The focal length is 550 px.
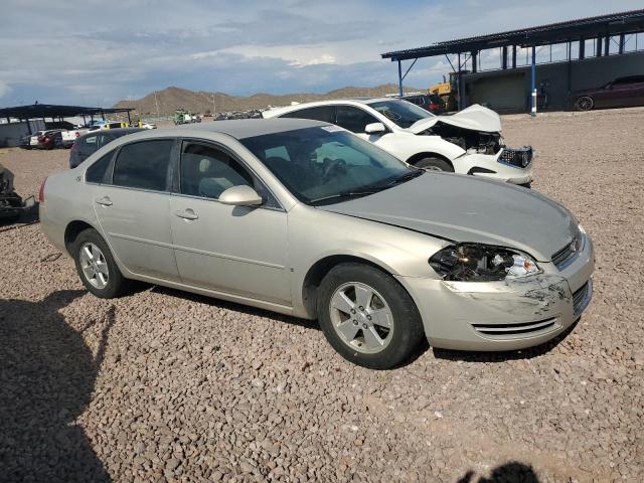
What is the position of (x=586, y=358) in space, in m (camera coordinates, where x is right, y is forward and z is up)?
(1.69, 3.54, -0.75)

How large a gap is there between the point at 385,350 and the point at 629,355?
154cm

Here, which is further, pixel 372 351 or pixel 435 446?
pixel 372 351

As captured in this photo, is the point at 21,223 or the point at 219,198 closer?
the point at 219,198

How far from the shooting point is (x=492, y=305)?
10.5 ft

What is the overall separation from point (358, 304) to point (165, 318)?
2.07 meters

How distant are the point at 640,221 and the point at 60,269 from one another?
6820mm

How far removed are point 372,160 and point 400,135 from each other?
12.0ft

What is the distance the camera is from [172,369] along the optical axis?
3.98 meters

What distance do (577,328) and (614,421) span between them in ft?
3.55

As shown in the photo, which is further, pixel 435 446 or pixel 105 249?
pixel 105 249

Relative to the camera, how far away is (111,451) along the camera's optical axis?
309 cm

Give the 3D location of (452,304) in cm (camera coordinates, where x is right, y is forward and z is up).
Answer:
(77, 326, -37)

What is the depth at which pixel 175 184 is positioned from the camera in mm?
4543

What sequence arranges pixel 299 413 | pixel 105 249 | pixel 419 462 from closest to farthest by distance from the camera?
1. pixel 419 462
2. pixel 299 413
3. pixel 105 249

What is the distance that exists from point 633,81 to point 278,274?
26938 mm

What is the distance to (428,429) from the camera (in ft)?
9.98

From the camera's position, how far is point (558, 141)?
612 inches

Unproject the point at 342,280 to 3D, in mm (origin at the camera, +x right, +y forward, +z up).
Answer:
(134, 3604, -252)

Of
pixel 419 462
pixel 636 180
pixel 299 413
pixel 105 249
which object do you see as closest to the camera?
pixel 419 462

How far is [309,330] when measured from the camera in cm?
435

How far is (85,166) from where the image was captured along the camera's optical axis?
5.41m

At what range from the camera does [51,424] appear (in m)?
3.37
